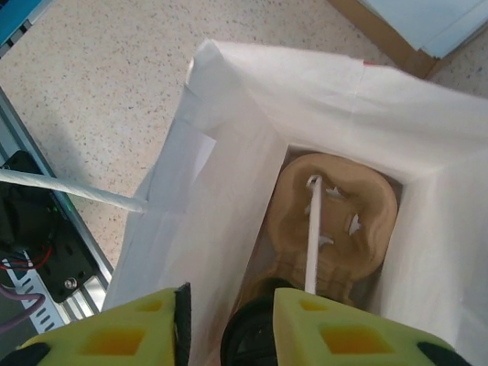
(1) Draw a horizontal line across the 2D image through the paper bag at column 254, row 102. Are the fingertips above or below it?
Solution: below
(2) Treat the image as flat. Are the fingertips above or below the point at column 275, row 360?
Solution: above
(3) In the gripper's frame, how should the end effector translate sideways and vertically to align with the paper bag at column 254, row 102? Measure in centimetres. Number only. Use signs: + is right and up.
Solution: +1.4, +2.2
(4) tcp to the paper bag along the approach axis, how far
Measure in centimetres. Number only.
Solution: 11.7
